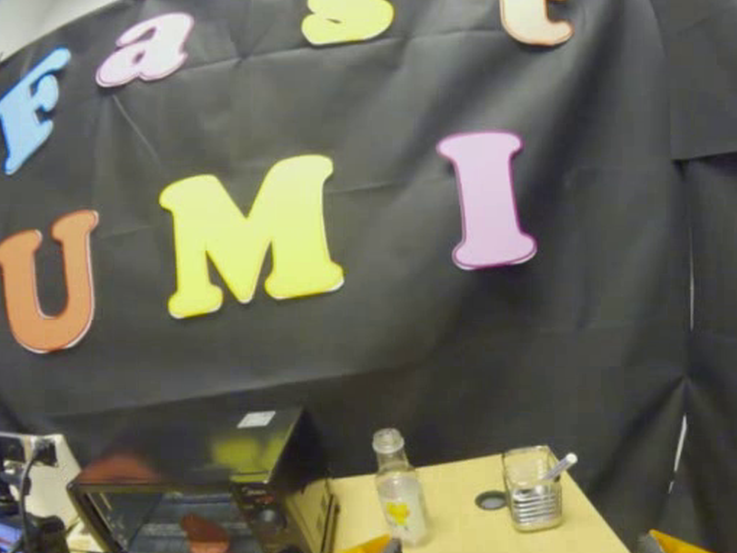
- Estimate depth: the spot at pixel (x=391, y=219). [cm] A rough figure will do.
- 86 cm
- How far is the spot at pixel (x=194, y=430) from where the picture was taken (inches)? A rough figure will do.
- 25 in
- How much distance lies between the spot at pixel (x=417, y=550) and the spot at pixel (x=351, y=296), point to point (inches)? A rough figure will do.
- 20 in
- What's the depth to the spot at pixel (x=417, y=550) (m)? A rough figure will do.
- 0.51 m
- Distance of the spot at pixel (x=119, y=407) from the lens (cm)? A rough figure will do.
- 82 cm
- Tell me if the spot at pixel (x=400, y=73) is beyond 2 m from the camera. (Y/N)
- N
